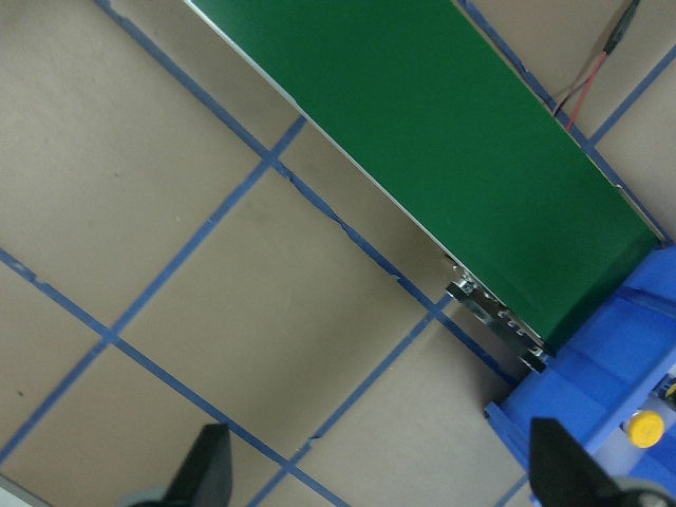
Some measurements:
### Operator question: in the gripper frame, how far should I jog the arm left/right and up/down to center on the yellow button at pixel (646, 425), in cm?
28.1 to the right, 14.0 down

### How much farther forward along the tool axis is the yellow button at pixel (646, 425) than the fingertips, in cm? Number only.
29.5

